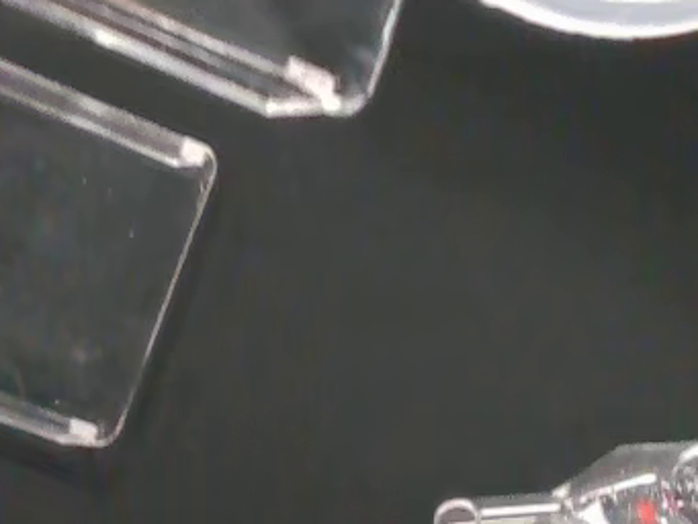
Operator: How distant is the surface at 134,228 from the surface at 512,226?
Robot: Going straight from the surface at 512,226 to the surface at 134,228 covers 12.1 centimeters.
Operator: Checking: how far is the surface at 217,123 from the surface at 127,260?
Robot: As the crow flies, the surface at 217,123 to the surface at 127,260 is 5.3 centimeters.
Operator: In this picture, how far from the camera is the surface at 207,355?
Robot: The distance between the lens and the surface at 207,355 is 34.5 centimeters.
Operator: Could you check if the surface at 127,260 is closer to the camera than 57 centimeters? Write 1 for yes and 0 for no.
Robot: 1
Operator: Between the surface at 248,338 and the surface at 207,355, what's the distance?
Robot: The Euclidean distance from the surface at 248,338 to the surface at 207,355 measures 1.3 centimeters.
Operator: How far off is the surface at 134,228 from whoever took this picture?
Robot: Relative to the camera, the surface at 134,228 sits at a depth of 34.9 centimeters.
